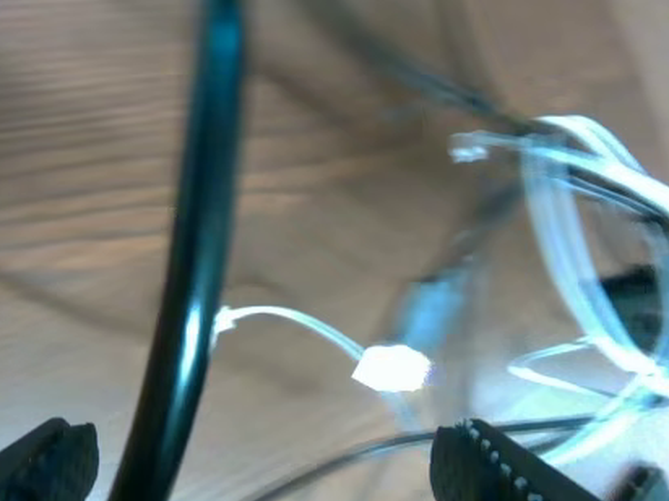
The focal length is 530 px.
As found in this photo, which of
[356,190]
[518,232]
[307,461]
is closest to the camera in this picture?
[307,461]

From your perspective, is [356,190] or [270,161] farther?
[356,190]

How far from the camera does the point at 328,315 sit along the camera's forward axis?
386 mm

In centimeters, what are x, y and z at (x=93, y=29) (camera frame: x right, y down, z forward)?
(-15.1, -13.9, 31.7)

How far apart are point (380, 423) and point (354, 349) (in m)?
0.059

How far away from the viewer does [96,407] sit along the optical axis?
0.900 feet

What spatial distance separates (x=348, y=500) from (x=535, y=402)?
23.4 centimetres

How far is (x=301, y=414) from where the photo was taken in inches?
14.00

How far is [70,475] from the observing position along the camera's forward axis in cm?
8.7

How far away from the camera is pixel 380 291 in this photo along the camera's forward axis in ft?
1.388

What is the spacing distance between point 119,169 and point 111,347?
4.24 inches

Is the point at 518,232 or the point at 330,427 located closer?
the point at 330,427

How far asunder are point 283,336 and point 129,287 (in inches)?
4.36

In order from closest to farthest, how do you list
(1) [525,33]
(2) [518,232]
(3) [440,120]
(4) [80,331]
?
(4) [80,331] → (3) [440,120] → (2) [518,232] → (1) [525,33]

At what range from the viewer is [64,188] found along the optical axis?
287 mm

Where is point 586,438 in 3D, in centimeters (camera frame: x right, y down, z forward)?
(25.0, 18.9, 55.6)

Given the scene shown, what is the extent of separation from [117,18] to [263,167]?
0.447ft

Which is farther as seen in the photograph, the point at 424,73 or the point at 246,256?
the point at 424,73

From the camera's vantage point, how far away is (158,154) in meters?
0.328

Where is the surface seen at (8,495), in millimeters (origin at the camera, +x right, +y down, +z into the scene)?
(-44, 33, 65)

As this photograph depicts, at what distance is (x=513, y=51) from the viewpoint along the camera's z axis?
620 millimetres

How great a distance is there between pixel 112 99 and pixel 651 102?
78.3 cm

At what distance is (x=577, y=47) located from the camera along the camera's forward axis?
716mm
